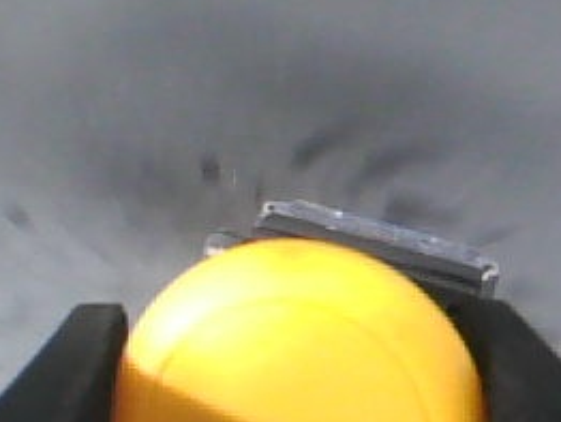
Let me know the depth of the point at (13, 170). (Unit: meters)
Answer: 0.334m
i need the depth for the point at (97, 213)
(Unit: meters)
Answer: 0.333m
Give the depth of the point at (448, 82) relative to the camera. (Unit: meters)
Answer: 0.343m
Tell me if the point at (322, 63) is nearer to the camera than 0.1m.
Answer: no
